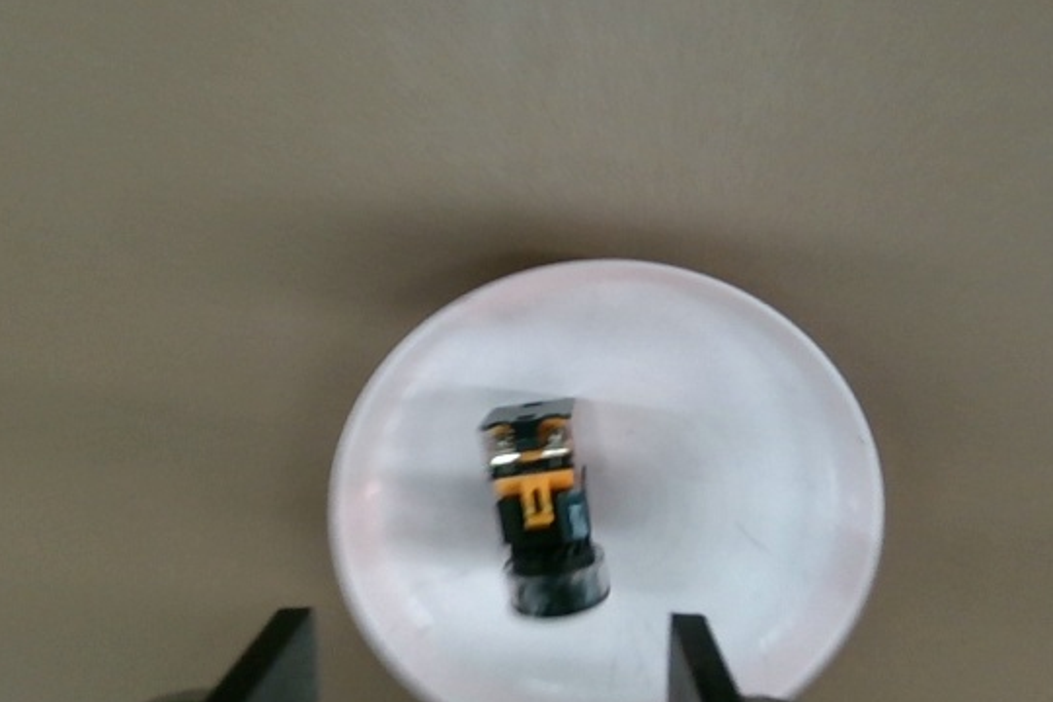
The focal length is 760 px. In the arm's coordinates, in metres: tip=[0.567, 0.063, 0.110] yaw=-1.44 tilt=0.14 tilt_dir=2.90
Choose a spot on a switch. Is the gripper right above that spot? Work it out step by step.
Switch: pixel (548, 511)
Where the gripper would land: (521, 506)
Gap right in the image ~ 0.009 m
Gap up in the image ~ -0.001 m
Image right, in the arm's axes = (cos(yaw), sin(yaw)) = (cos(-1.44), sin(-1.44)) = (0.130, -0.991)
Image up, in the arm's axes = (-sin(yaw), cos(yaw)) = (0.991, 0.130)
Move = gap right * image right + gap up * image up = 0.009 * (0.130, -0.991) + (-0.001) * (0.991, 0.130) = (0.000, -0.009) m
Goal = tip + move = (0.567, 0.063) + (0.000, -0.009) = (0.567, 0.054) m
Length of the move = sqrt(0.000**2 + (-0.009)**2) = 0.009 m
Lined up (within 0.02 m)? 0.009 < 0.02, so yes
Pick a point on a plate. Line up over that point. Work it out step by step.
Plate: pixel (757, 484)
Where the gripper would land: (521, 506)
Gap right in the image ~ 0.080 m
Gap up in the image ~ -0.005 m (measured in the arm's xy plane; from this camera angle, the point appears above the landing spot)
Image right, in the arm's axes = (cos(yaw), sin(yaw)) = (cos(-1.44), sin(-1.44)) = (0.130, -0.991)
Image up, in the arm's axes = (-sin(yaw), cos(yaw)) = (0.991, 0.130)
Move = gap right * image right + gap up * image up = 0.080 * (0.130, -0.991) + (-0.005) * (0.991, 0.130) = (0.005, -0.080) m
Goal = tip + move = (0.567, 0.063) + (0.005, -0.080) = (0.572, -0.017) m
Length of the move = sqrt(0.005**2 + (-0.080)**2) = 0.080 m
Already lined up (within 0.02 m)? 0.080 >= 0.02, so no
